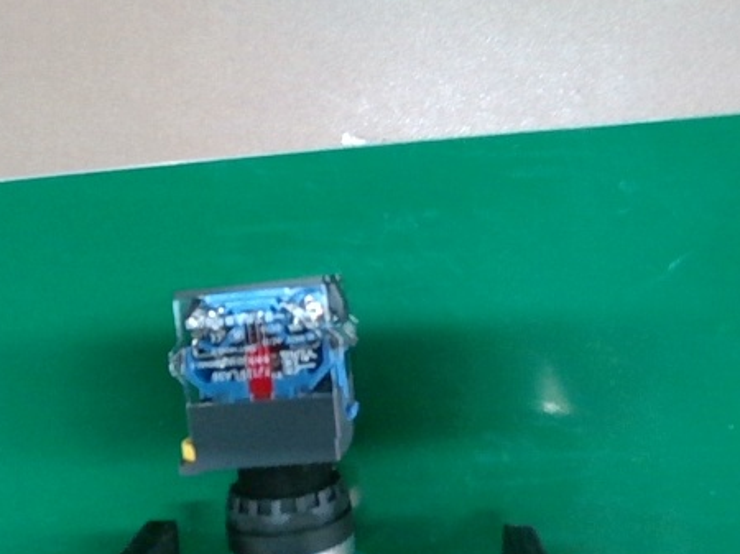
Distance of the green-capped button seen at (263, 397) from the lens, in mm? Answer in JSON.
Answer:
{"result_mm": 128}
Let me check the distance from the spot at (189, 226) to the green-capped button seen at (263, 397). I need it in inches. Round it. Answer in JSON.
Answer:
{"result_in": 2}
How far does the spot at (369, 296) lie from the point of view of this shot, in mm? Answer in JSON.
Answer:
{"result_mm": 155}
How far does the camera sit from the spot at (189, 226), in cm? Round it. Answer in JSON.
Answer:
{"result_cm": 16}
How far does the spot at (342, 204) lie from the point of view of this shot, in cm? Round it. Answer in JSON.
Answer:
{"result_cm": 15}
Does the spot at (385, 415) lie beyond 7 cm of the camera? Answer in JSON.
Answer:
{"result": true}
